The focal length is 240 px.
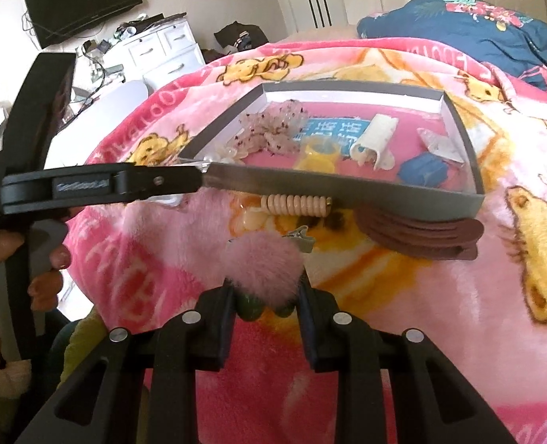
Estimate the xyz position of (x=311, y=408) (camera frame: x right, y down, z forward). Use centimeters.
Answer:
(2.3, 11.1, 11.2)

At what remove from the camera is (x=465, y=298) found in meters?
0.12

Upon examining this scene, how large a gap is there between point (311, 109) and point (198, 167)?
9.53 inches

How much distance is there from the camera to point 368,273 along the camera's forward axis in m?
0.16

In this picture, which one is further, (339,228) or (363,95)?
(363,95)

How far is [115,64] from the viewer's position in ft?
3.14

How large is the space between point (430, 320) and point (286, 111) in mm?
264

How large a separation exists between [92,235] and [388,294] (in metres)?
0.34

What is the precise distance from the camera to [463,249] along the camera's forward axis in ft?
0.45

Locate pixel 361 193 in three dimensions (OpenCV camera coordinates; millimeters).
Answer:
(68, -22, 181)

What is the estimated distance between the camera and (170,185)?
0.467 ft

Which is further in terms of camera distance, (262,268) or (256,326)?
(256,326)

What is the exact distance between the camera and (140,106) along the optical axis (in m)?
0.47

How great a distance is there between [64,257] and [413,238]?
0.26 metres

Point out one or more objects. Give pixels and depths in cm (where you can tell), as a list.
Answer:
- wall television (86, 10)
- beige spiral hair tie (296, 205)
- grey shallow box (348, 185): 18.0 cm
- pink fluffy pompom hair clip (264, 268): 10.5 cm

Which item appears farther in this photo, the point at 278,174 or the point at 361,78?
the point at 361,78

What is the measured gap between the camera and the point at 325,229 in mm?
194

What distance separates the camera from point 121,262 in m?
0.21
